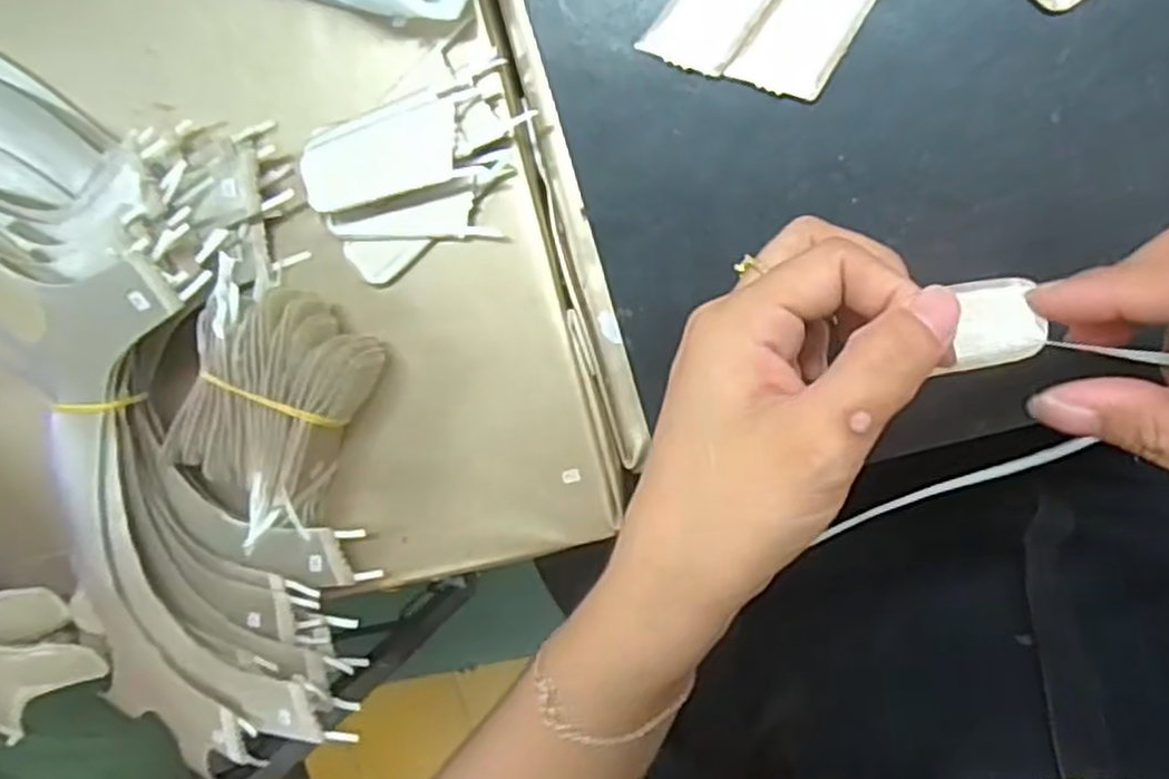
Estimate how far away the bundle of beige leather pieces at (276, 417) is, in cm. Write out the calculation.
Endpoints: (320, 298), (224, 508)
Real size ≈ 9.8 cm
Size in the image = √((320 - 224)² + (508 - 298)²) = 231 px
Focal length ≈ 830 px
Depth = focal length × real size / size in the image = 830 × 9.8 / 231 = 35.2 cm
